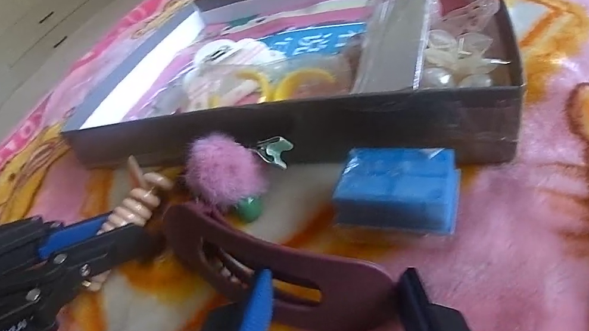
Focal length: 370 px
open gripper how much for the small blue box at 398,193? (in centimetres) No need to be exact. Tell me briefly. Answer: About 4 cm across.
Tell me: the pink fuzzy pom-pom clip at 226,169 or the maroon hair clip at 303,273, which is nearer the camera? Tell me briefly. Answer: That would be the maroon hair clip.
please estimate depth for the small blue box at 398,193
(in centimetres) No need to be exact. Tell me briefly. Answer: Around 12 cm.
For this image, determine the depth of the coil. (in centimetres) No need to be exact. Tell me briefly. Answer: Its depth is about 18 cm.
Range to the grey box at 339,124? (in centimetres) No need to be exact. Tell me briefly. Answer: About 15 cm from the camera.
